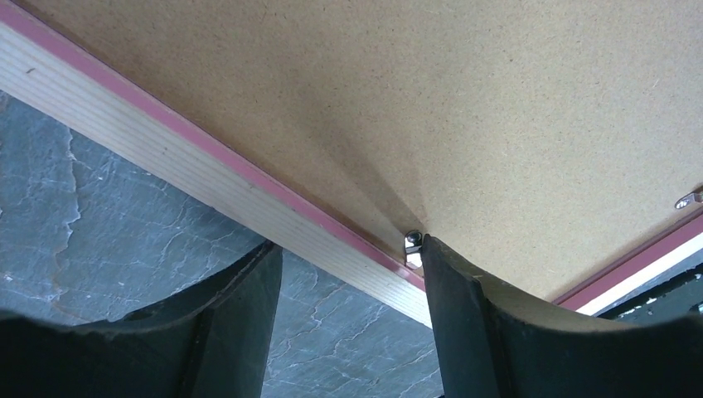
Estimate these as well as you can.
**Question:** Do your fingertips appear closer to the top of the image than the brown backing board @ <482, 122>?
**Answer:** no

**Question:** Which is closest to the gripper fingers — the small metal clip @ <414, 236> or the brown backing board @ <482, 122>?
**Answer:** the small metal clip

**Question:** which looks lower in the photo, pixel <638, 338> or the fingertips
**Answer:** pixel <638, 338>

